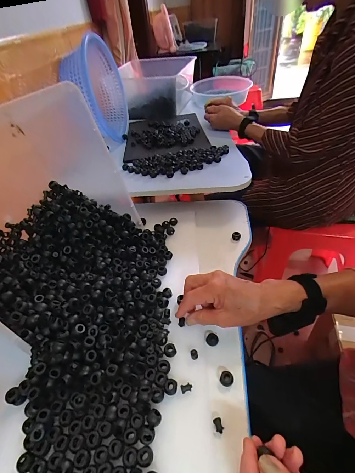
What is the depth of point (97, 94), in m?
0.711
